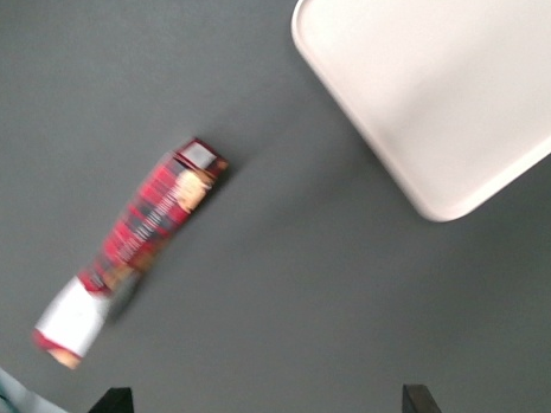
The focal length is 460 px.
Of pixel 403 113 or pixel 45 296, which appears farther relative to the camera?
pixel 45 296

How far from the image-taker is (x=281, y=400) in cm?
55.0

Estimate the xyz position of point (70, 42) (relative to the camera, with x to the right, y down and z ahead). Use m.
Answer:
(-0.184, -0.148, 0.434)

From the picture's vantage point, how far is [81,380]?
0.543 meters

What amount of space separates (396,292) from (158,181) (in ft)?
0.923

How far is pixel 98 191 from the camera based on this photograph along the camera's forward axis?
47.4 cm

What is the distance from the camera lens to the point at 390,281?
19.74 inches

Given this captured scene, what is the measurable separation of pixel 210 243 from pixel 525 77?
0.353 meters

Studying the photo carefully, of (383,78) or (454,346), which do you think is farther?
(454,346)

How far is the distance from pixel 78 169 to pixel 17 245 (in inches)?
4.38

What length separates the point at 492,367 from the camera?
0.536 m

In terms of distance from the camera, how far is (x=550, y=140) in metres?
0.455

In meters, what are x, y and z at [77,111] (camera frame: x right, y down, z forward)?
(-0.187, -0.089, 0.451)

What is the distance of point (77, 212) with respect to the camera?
0.481m

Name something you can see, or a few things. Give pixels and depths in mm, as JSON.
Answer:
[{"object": "tray", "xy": [485, 63], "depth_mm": 435}]

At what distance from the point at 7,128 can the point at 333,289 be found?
36.5 cm

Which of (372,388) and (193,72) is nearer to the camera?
(193,72)

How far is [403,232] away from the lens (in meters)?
0.484
